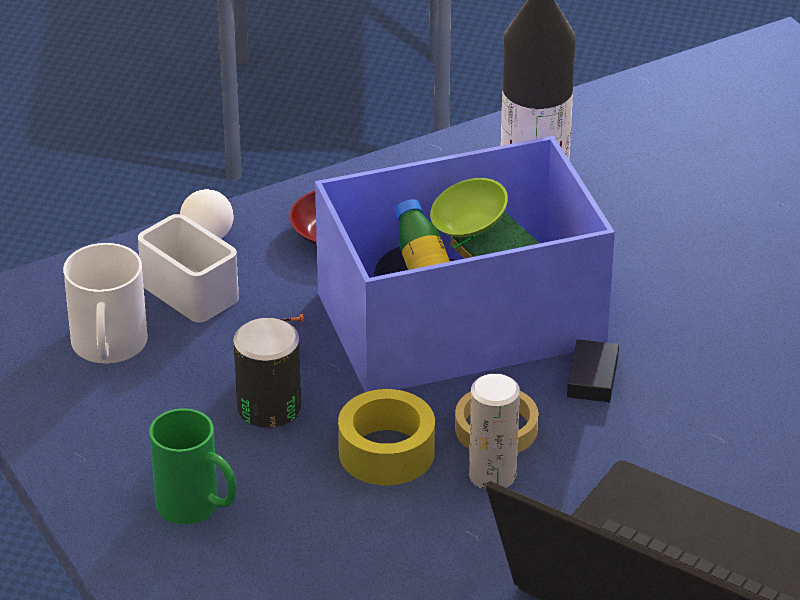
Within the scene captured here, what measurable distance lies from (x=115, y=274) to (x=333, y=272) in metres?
0.26

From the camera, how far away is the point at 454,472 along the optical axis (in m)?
2.88

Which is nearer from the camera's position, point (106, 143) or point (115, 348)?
point (115, 348)

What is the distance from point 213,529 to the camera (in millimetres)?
2811

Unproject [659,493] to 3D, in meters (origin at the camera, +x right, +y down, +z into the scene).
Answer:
(0.287, 0.214, 2.838)

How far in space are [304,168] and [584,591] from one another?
85.86 inches

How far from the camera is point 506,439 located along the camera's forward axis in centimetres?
280.8

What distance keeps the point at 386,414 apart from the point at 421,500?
0.12m

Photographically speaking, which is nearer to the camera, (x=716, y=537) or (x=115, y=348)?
(x=716, y=537)

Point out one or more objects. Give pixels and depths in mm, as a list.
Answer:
- mug [187,467]: 2764 mm
- ball [209,211]: 3162 mm

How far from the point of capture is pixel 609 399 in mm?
2970

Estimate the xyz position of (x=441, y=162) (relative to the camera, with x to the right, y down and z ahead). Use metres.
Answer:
(0.049, -0.164, 3.057)

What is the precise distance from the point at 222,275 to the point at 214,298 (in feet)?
0.10

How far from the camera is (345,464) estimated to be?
2880 millimetres

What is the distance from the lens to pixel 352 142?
4.79 meters

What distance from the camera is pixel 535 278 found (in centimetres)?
295.2

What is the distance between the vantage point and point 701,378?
300.7cm

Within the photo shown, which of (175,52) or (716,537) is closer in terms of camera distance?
(716,537)
